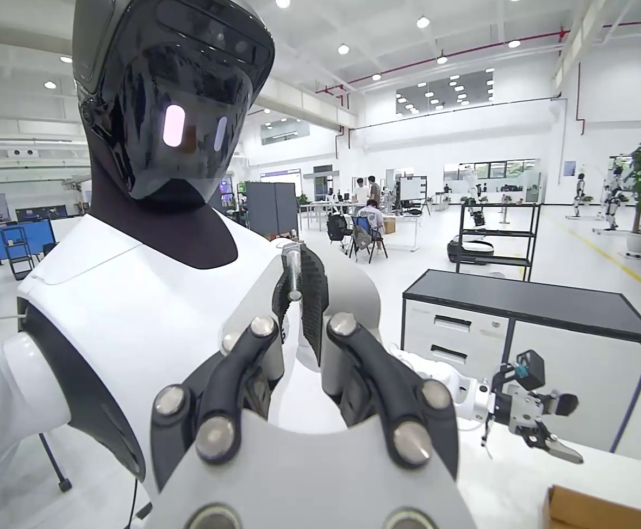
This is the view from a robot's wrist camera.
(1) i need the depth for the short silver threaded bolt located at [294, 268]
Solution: 4.9 inches
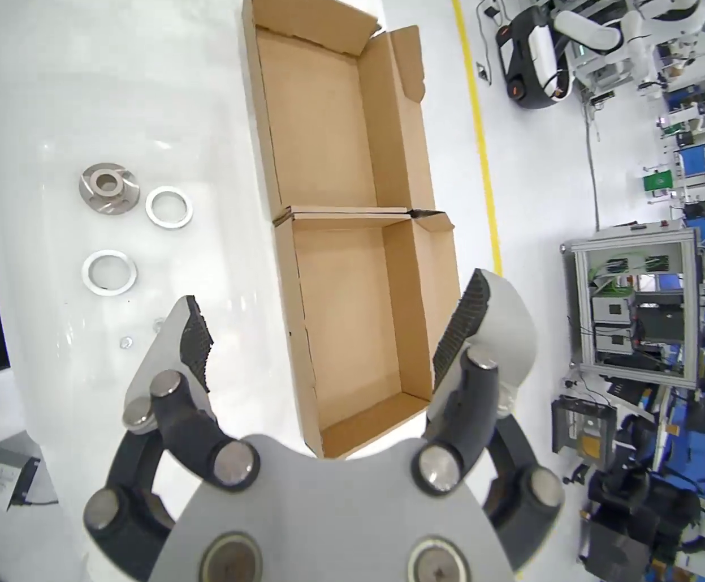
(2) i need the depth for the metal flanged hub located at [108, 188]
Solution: 10.4 inches
